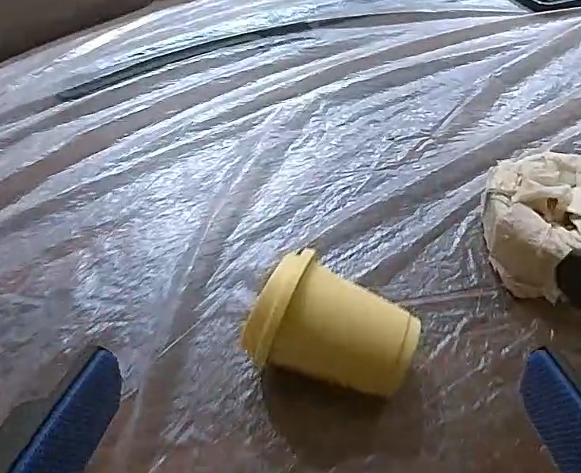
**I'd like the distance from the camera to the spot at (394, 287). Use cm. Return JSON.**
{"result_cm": 15.6}

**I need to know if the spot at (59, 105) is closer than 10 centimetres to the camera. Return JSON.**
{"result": false}

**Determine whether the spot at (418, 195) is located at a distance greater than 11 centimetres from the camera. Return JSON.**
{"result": true}

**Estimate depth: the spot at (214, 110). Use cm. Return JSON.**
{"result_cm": 22.0}

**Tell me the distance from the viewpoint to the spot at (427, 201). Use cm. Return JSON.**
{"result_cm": 17.8}

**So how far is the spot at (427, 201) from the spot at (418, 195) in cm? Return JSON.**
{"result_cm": 0.5}

